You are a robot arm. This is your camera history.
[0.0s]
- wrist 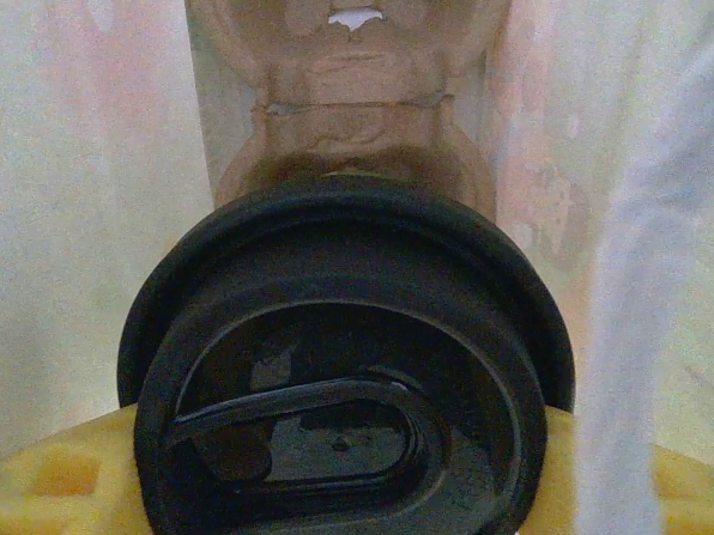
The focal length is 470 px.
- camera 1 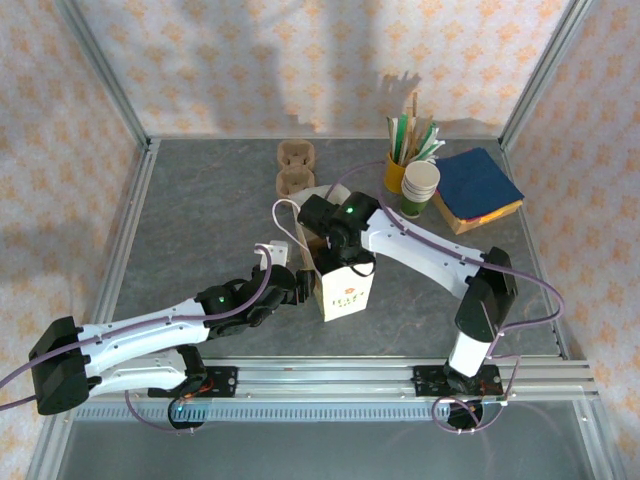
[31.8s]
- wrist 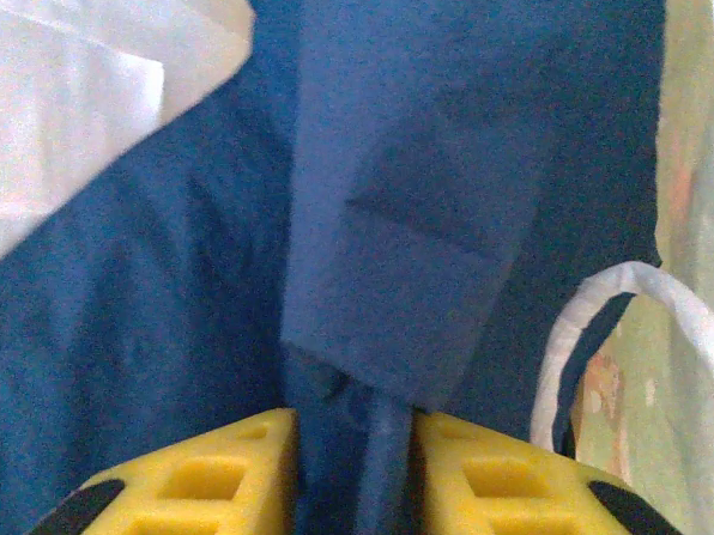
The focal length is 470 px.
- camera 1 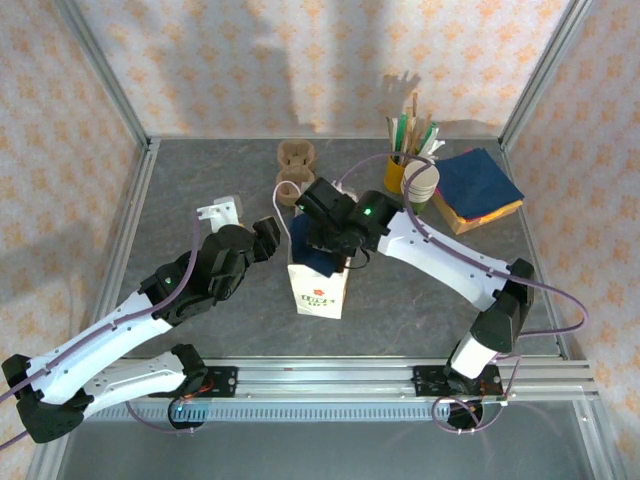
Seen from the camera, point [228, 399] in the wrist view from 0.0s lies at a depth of 8.2cm.
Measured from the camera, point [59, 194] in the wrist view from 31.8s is 8.8cm away.
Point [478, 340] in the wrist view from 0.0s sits 7.4cm from the camera.
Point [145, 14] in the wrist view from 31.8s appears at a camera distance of 9.9cm.
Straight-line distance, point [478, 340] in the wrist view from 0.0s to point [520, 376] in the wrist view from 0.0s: 1.0cm.
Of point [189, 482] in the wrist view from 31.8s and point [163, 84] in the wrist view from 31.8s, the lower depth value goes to point [189, 482] in the wrist view from 31.8s.
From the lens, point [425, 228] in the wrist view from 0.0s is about 8.4cm away.
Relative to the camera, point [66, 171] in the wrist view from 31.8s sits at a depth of 8.9cm.
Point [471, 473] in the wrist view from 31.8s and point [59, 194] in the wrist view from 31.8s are 8.8cm apart.
